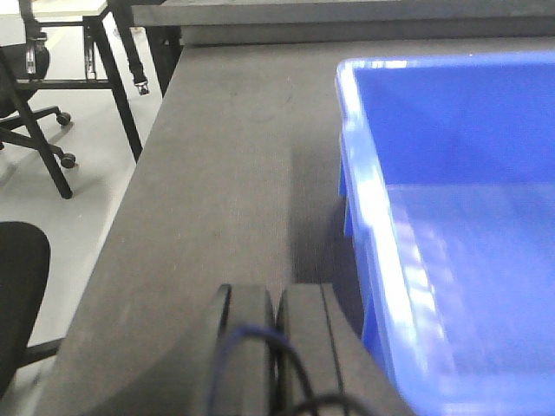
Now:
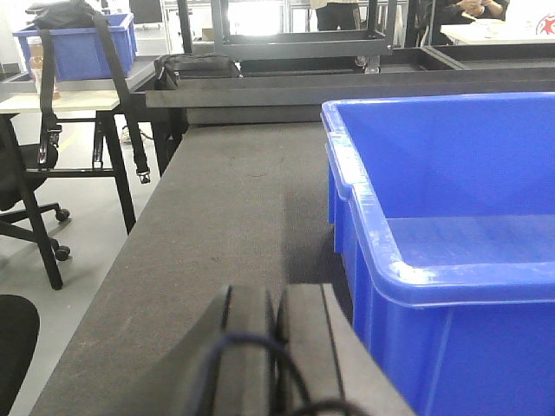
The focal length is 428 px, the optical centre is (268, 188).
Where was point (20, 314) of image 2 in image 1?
[29, 242]
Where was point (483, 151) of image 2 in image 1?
[523, 118]
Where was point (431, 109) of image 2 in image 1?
[468, 72]
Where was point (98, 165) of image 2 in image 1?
[92, 75]
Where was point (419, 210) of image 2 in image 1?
[440, 177]
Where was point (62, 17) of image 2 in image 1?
out of view
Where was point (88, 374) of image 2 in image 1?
[89, 376]
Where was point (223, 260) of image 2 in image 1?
[224, 236]
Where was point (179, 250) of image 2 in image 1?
[178, 221]
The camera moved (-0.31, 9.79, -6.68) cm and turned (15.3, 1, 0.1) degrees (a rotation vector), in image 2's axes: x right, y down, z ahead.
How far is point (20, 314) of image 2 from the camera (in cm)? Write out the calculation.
Match in image 1: (29, 242)
Lens distortion: small
With the camera's turn undone = (29, 242) rotated by (-15.3, -1, -0.1) degrees = (1, 367)
Parallax in y = 367 - 314 = 53 px
Pixels from centre = 367 - 188 = 179 px
Depth = (focal length * move down - pixels from centre * move ahead) / parallax = (428 * 9.79 - 179 * (-6.68)) / 53 = (4190.12 - (-1195.72)) / 53 = 5385.84 / 53 = 101.6 cm
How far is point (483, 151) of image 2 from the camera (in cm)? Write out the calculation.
Match in image 1: (523, 118)
Lens distortion: small
With the camera's turn undone = (523, 118) rotated by (-15.3, -1, -0.1) degrees = (511, 233)
Parallax in y = 233 - 151 = 82 px
Pixels from centre = 233 - 188 = 45 px
Depth = (focal length * move down - pixels from centre * move ahead) / parallax = (428 * 9.79 - 45 * (-6.68)) / 82 = (4190.12 - (-300.6)) / 82 = 4490.72 / 82 = 54.8 cm
